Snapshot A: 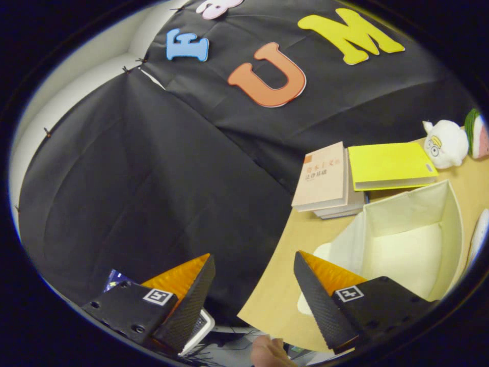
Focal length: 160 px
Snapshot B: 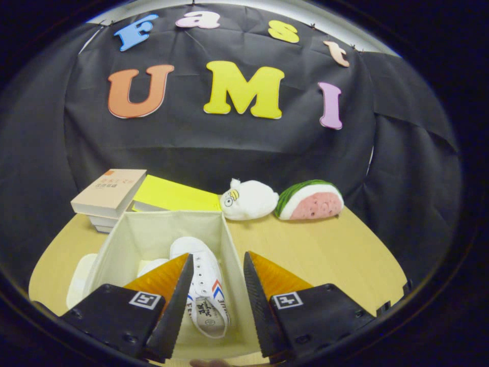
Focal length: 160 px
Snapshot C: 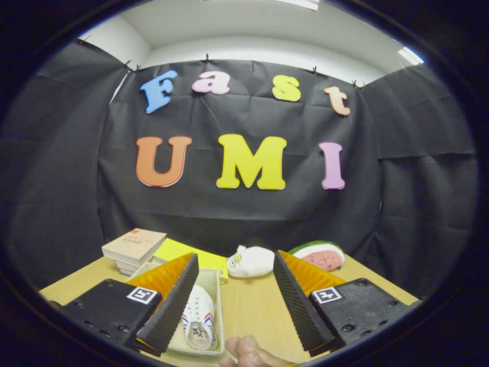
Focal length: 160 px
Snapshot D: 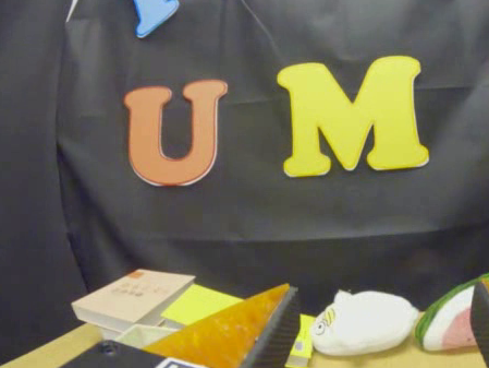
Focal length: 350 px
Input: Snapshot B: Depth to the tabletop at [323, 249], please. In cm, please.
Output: 41.2cm.
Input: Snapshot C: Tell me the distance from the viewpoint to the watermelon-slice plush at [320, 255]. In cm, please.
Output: 49.7cm.
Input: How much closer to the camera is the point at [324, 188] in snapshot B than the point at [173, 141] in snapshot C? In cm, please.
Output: 24.1cm.
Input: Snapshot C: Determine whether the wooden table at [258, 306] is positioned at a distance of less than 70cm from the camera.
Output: Yes.
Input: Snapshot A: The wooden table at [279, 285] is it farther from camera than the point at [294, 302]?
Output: Yes.
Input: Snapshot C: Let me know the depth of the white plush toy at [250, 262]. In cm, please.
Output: 49.3cm.
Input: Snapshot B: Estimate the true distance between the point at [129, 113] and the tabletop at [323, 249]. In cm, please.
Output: 91.9cm.
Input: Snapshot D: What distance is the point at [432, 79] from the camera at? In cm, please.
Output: 70.2cm.
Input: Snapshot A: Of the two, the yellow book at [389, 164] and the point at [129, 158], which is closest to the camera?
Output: The yellow book at [389, 164].
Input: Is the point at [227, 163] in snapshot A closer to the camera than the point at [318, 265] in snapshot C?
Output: No.
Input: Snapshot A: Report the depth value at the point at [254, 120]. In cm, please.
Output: 73.1cm.
